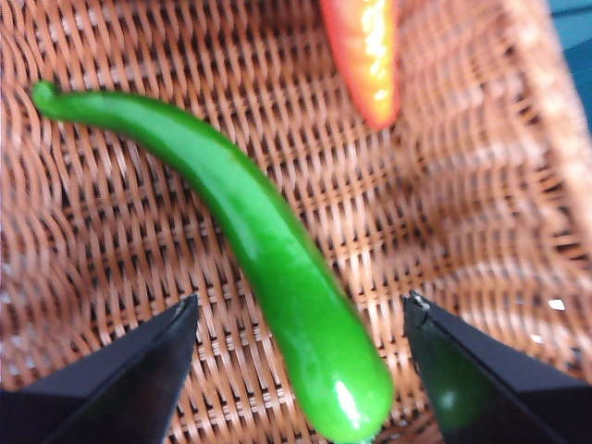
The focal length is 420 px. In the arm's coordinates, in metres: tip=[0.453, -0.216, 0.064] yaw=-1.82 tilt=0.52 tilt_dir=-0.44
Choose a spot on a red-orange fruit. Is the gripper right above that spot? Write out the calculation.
Red-orange fruit: pixel (364, 55)
Going straight down, the gripper lands at: (301, 306)
Error right in the image ≈ 0.024 m
Error up in the image ≈ 0.091 m
Image right, in the arm's axes = (cos(yaw), sin(yaw)) = (cos(-1.82), sin(-1.82)) = (-0.247, -0.969)
Image up, in the arm's axes = (-sin(yaw), cos(yaw)) = (0.969, -0.247)
Move = error right × image right + error up × image up = 0.024 × (-0.247, -0.969) + 0.091 × (0.969, -0.247) = (0.082, -0.046) m
Target = tip + move = (0.453, -0.216) + (0.082, -0.046) = (0.535, -0.262) m
Distance to move = √(0.082² + (-0.046)²) = 0.094 m
Lined up (within 0.02 m)? 0.094 ≥ 0.02, so no
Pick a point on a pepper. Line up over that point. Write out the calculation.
Pepper: pixel (267, 251)
Going straight down, the gripper lands at: (301, 306)
Error right in the image ≈ -0.011 m
Error up in the image ≈ 0.018 m
Image right, in the arm's axes = (cos(yaw), sin(yaw)) = (cos(-1.82), sin(-1.82)) = (-0.247, -0.969)
Image up, in the arm's axes = (-sin(yaw), cos(yaw)) = (0.969, -0.247)
Move = error right × image right + error up × image up = -0.011 × (-0.247, -0.969) + 0.018 × (0.969, -0.247) = (0.020, 0.006) m
Target = tip + move = (0.453, -0.216) + (0.020, 0.006) = (0.473, -0.210) m
Distance to move = √(0.020² + 0.006²) = 0.021 m
Lined up before the move (within 0.02 m)? 0.021 ≥ 0.02, so no
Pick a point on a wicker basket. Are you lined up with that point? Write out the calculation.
Wicker basket: pixel (112, 240)
Going straight down, the gripper lands at: (301, 306)
Error right in the image ≈ -0.071 m
Error up in the image ≈ 0.025 m
Image right, in the arm's axes = (cos(yaw), sin(yaw)) = (cos(-1.82), sin(-1.82)) = (-0.247, -0.969)
Image up, in the arm's axes = (-sin(yaw), cos(yaw)) = (0.969, -0.247)
Move = error right × image right + error up × image up = -0.071 × (-0.247, -0.969) + 0.025 × (0.969, -0.247) = (0.042, 0.063) m
Target = tip + move = (0.453, -0.216) + (0.042, 0.063) = (0.495, -0.153) m
Distance to move = √(0.042² + 0.063²) = 0.076 m
Lined up (within 0.02 m)? 0.076 ≥ 0.02, so no
